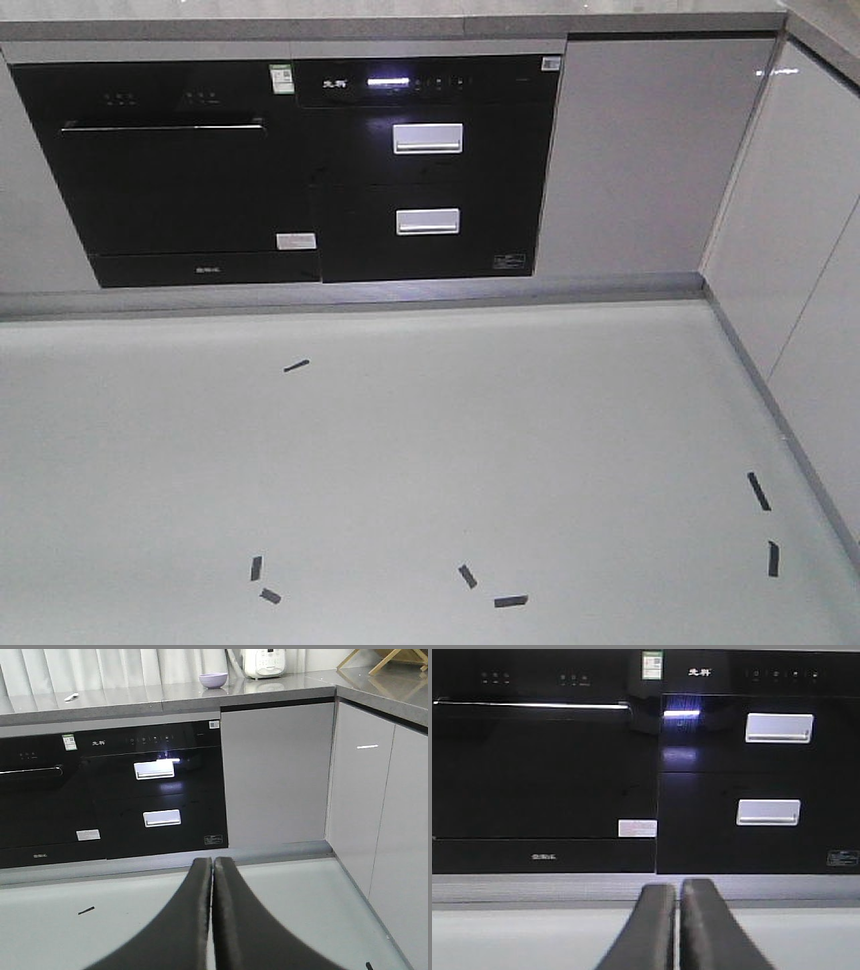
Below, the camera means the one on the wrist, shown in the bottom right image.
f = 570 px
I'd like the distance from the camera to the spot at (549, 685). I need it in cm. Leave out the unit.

134.6

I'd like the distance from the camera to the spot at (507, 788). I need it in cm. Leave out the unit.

146.3

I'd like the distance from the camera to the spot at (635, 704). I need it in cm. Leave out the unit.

137.4

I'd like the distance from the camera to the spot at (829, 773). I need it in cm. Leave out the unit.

147.6

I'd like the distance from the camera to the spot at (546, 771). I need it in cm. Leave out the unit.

144.5

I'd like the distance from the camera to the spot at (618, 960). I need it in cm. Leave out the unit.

9.1

